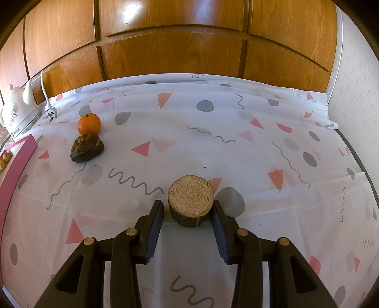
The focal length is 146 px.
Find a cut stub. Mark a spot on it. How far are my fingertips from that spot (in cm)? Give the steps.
Where the fingertips would meet: at (187, 205), depth ~ 12.9 cm
Cut stub: at (191, 200), depth ~ 10.2 cm
Forward = object depth - fingertip depth = 10.2 - 12.9 = -2.7 cm
Right of the fingertips ~ 0.2 cm
Down from the fingertips ~ -1.1 cm
Distance = sqrt(forward**2 + right**2 + down**2) = sqrt((-2.7)**2 + 0.2**2 + (-1.1)**2) = 2.9 cm
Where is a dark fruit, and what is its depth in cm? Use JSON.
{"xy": [87, 147], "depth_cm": 14.5}
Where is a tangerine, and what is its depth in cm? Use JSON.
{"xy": [89, 123], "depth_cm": 17.2}
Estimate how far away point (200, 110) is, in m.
0.228
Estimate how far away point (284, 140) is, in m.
0.193
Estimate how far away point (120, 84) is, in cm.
31.4
